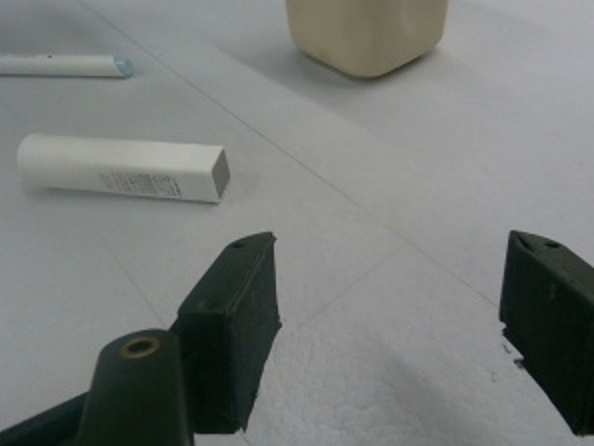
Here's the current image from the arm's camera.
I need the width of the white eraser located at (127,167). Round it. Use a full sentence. The physical width of the white eraser located at (127,167) comes out to 2 cm.
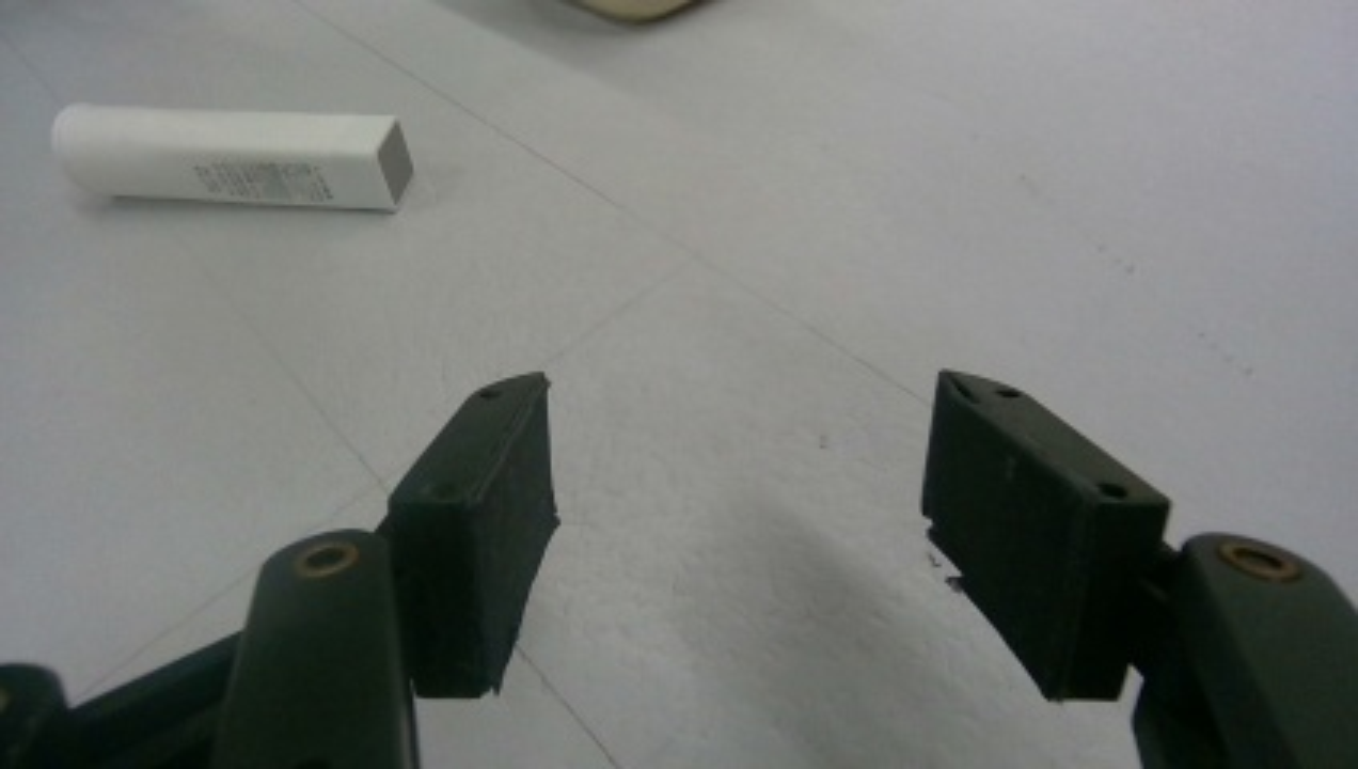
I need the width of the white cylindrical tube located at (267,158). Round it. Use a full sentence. The physical width of the white cylindrical tube located at (267,158) comes out to 2 cm.
